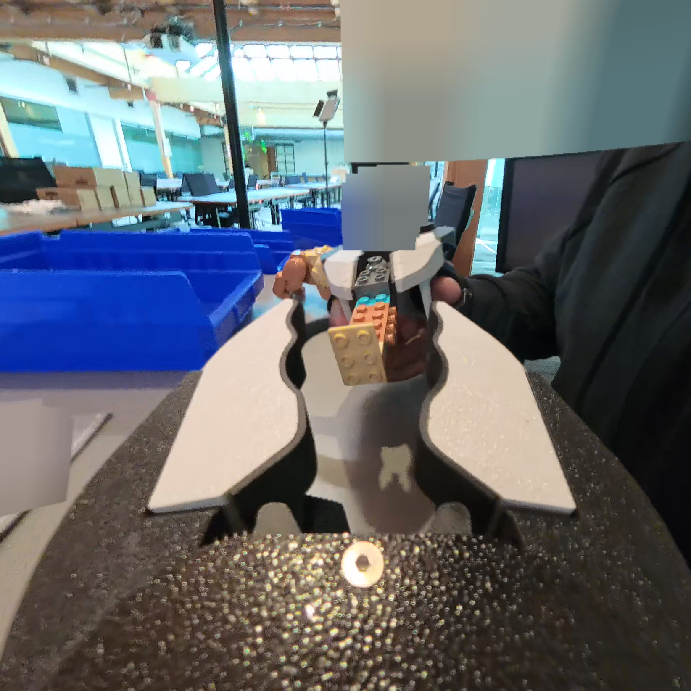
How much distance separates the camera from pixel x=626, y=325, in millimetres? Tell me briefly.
The distance between the lens and pixel x=626, y=325 is 196 millimetres.
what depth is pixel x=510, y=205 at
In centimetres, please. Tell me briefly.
The distance between the lens and pixel x=510, y=205 is 82.8 centimetres.
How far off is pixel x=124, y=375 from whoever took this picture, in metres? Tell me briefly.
Pixel x=124, y=375 sits 0.336 metres from the camera.
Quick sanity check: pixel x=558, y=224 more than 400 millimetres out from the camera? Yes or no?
Yes
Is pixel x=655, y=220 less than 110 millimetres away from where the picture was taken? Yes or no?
No
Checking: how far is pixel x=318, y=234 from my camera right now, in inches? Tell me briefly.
Pixel x=318, y=234 is at a depth of 33.9 inches.
